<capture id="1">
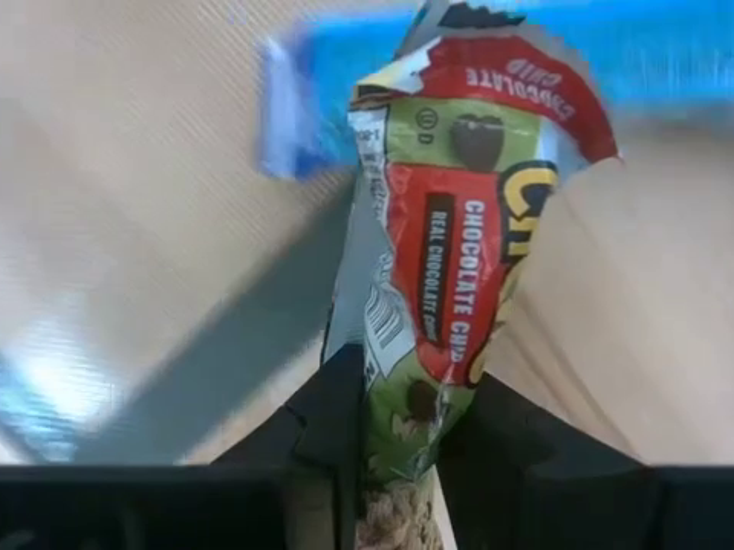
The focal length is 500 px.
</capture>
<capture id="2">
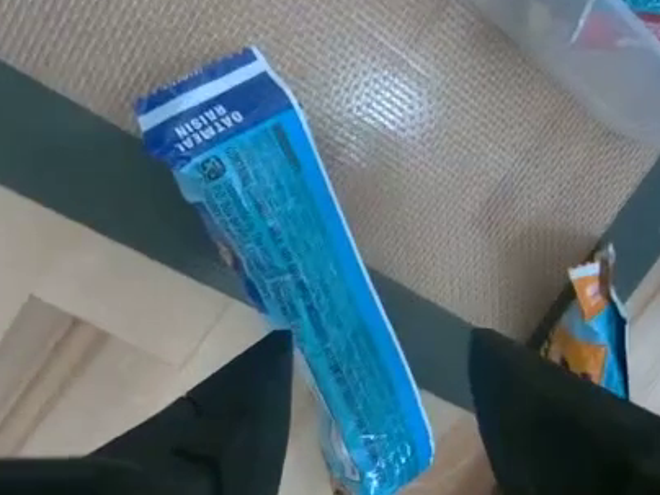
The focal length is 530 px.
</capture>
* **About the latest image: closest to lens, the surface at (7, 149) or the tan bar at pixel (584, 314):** surface at (7, 149)
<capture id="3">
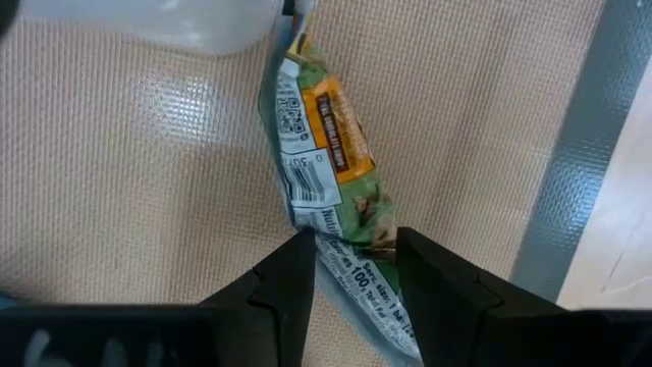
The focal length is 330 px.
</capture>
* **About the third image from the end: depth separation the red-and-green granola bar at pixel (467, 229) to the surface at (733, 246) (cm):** 5.9
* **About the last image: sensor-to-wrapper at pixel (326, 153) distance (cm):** 10.2
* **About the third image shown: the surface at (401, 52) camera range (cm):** 12.3
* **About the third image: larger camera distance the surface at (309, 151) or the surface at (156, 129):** surface at (156, 129)
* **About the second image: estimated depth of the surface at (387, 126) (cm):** 14.2
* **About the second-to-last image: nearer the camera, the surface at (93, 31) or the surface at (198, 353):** surface at (93, 31)
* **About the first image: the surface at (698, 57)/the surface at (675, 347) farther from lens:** surface at (675, 347)
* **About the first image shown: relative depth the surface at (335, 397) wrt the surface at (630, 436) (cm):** -6.2
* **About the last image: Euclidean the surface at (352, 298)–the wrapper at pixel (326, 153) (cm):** 5.4
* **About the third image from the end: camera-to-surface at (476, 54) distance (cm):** 6.5
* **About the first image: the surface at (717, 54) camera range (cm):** 9.3
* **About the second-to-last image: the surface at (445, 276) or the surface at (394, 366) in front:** surface at (394, 366)
